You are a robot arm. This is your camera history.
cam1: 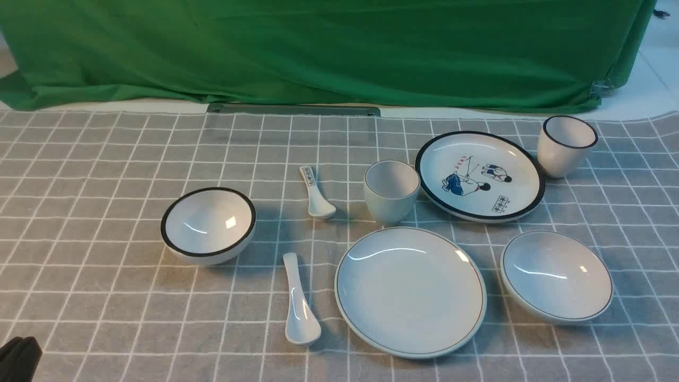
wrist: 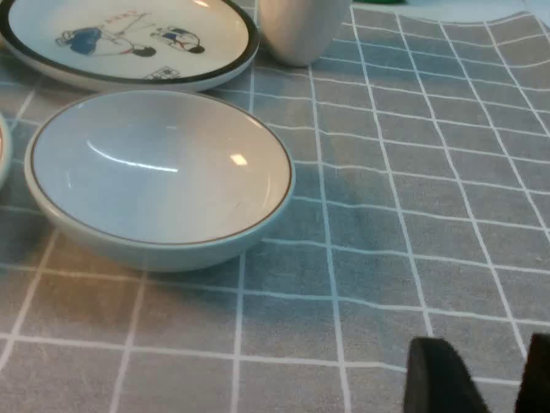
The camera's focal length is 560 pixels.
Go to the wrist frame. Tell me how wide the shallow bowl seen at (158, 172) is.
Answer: 4.9 inches.
